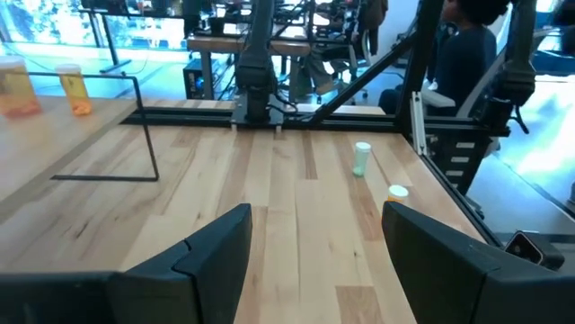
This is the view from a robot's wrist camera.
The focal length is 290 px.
Tell me the sideways offset of the bottle located at 68,71 relative to the end effector. Use m. Answer in JSON. Use signs: + is right.

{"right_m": -0.279}

How far in front of the tool tip does the bottle located at 68,71 sit along the tool axis, ignoring sideways offset? Use m. Answer in JSON.

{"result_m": 0.268}

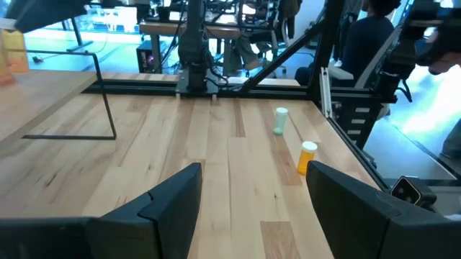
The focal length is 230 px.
Tell me the sideways offset of the white cap located at 310,146 relative to the end effector. Use m. Answer in JSON. Count right as positive.

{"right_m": 0.128}

How far in front of the tool tip does the white cap located at 310,146 sit along the tool axis, ignoring sideways offset? Use m. Answer in JSON.

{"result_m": 0.290}

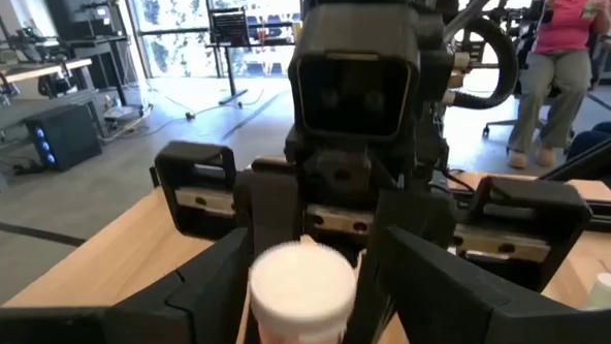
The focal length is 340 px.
Tell me the sideways offset of the white cap located at 302,283 relative to the end effector. Use m. Answer in JSON. Positive means right.

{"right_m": -0.005}

